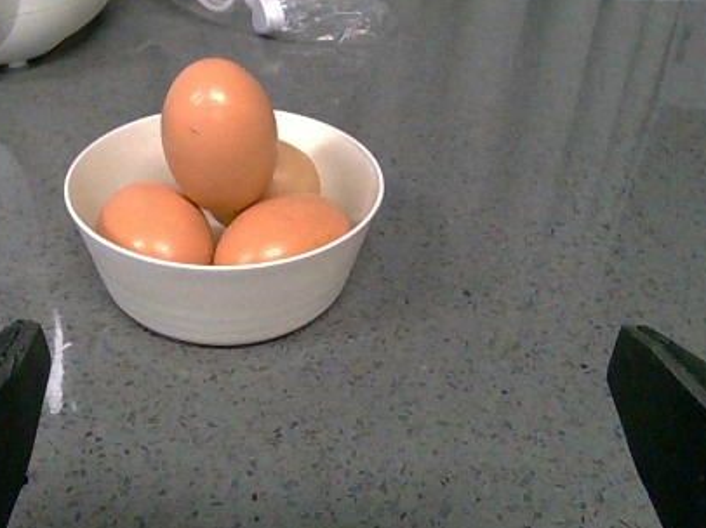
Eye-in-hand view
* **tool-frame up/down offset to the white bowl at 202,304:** down: 8cm
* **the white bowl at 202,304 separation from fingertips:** 13cm
